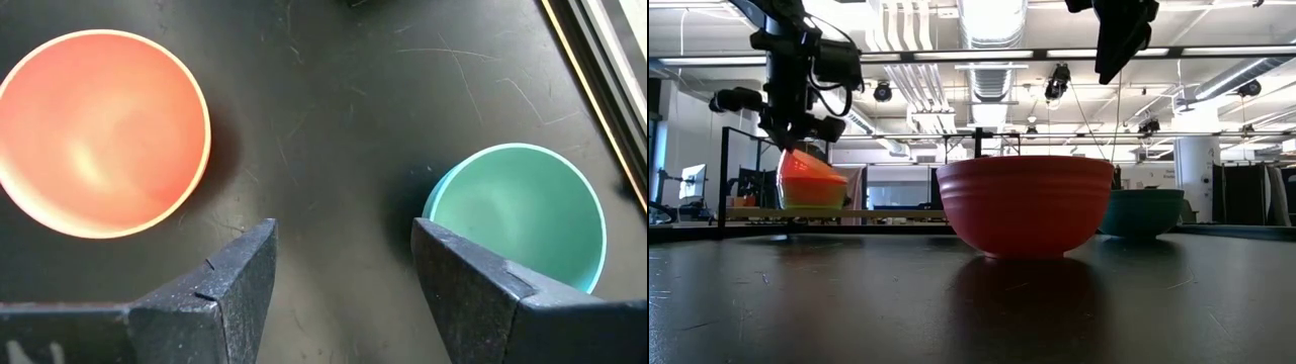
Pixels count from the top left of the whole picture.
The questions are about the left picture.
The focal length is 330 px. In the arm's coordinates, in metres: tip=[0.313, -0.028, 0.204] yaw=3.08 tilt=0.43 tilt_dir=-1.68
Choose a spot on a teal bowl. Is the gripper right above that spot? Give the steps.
Teal bowl: pixel (521, 212)
Going straight down, the gripper lands at: (329, 216)
Gap right in the picture ≈ 0.185 m
Gap up in the picture ≈ 0.005 m
Picture right, in the arm's axes = (cos(yaw), sin(yaw)) = (cos(3.08), sin(3.08)) = (-0.998, 0.062)
Picture up, in the arm's axes = (-sin(yaw), cos(yaw)) = (-0.062, -0.998)
Move = gap right × picture right + gap up × picture up = 0.185 × (-0.998, 0.062) + 0.005 × (-0.062, -0.998) = (-0.185, 0.006) m
Goal = tip + move = (0.313, -0.028) + (-0.185, 0.006) = (0.128, -0.022) m
Length of the move = √((-0.185)² + 0.006²) = 0.185 m
Lined up (within 0.02 m)? 0.185 ≥ 0.02, so no
